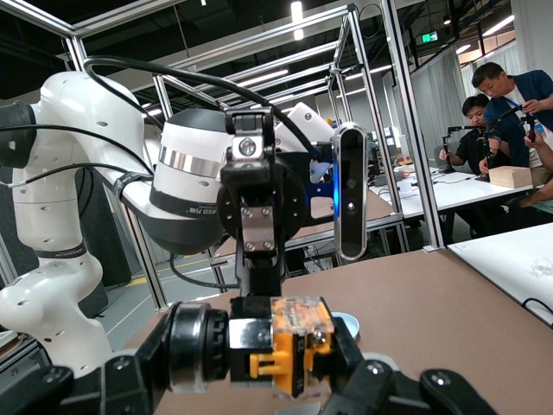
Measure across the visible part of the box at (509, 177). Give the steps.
Actual size ~ 23.9 cm
Opposite edges: (489, 177), (530, 177)
Apparent size = 530 - 489 = 41 px
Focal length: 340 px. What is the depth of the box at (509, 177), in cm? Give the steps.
Depth = focal length * actual size / apparent size = 340 * 23.9 / 41 = 198.2 cm
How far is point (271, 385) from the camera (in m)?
0.131
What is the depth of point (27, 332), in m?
0.622
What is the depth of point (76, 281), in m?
0.704
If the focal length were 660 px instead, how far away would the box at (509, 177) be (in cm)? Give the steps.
Depth = focal length * actual size / apparent size = 660 * 23.9 / 41 = 384.7 cm
